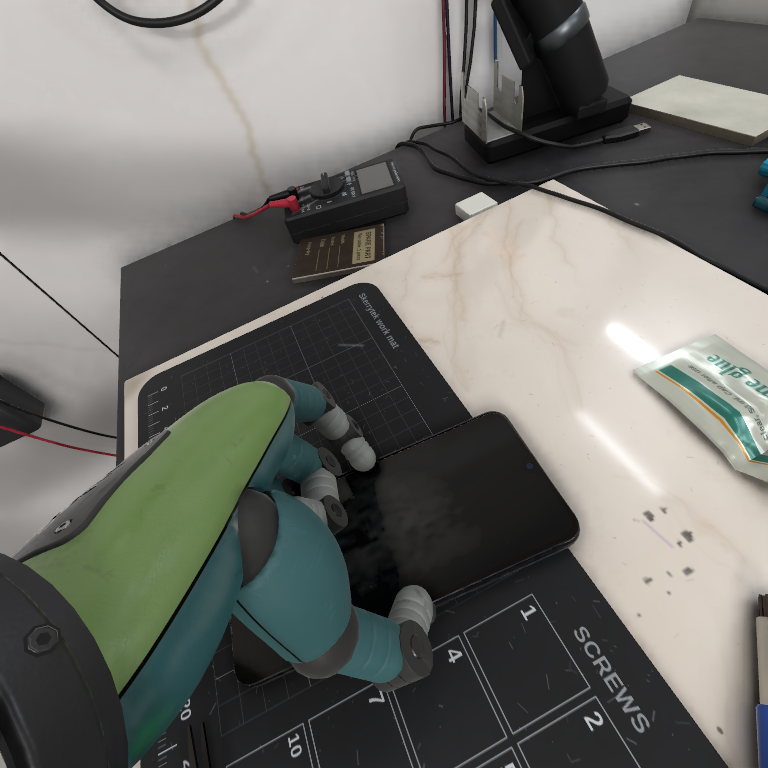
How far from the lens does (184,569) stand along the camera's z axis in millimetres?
71

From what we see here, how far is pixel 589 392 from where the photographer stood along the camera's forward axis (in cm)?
21.8

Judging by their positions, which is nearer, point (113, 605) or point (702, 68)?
point (113, 605)

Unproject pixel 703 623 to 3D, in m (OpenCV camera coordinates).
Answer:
(0.123, 0.092, 0.150)

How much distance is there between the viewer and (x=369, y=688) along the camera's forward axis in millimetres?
158

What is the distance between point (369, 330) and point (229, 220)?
0.304m

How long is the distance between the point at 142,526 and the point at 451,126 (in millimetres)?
550

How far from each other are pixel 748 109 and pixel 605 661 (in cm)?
47.9

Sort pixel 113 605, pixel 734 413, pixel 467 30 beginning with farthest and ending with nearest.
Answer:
pixel 467 30 > pixel 734 413 > pixel 113 605

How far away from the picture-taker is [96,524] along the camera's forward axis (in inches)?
2.89

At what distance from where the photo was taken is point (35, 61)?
12.79 inches

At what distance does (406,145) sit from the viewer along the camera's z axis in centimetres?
47.1

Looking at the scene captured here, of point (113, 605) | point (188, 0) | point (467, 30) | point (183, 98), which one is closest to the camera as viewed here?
point (113, 605)

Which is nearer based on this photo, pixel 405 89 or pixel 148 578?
pixel 148 578

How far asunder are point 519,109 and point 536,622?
1.405 feet

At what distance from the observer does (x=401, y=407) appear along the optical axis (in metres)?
0.236

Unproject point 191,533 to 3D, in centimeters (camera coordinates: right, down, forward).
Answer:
(-3.7, 2.9, 7.6)

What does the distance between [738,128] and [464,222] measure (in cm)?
25.2

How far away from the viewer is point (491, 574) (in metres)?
0.164

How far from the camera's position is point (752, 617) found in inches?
5.83

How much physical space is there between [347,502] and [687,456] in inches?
6.57

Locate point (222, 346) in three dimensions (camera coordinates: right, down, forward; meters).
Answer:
(-0.127, -0.029, 0.305)

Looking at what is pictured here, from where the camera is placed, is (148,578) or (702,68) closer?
(148,578)
